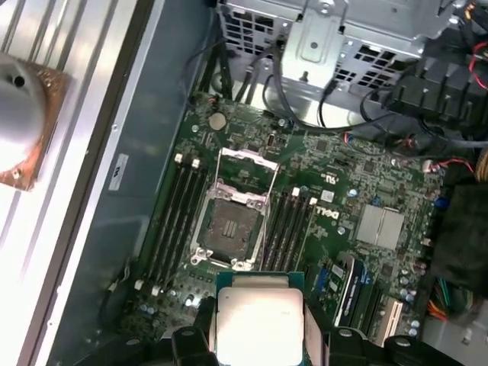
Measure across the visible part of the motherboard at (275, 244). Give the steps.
Real size ≈ 30.9 cm
Opposite edges: (154, 210), (417, 284)
Size in pixels = √((417 − 154)² + (284 − 210)²) = 273 px
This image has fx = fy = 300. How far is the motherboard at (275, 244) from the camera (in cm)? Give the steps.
Depth = focal length × real size ÷ size in pixels = 300 × 30.9 ÷ 273 = 34.0 cm
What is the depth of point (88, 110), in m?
0.382
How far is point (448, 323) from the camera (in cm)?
29.4
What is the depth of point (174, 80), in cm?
29.3
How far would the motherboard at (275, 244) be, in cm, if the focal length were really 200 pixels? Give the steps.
Depth = focal length × real size ÷ size in pixels = 200 × 30.9 ÷ 273 = 22.6 cm
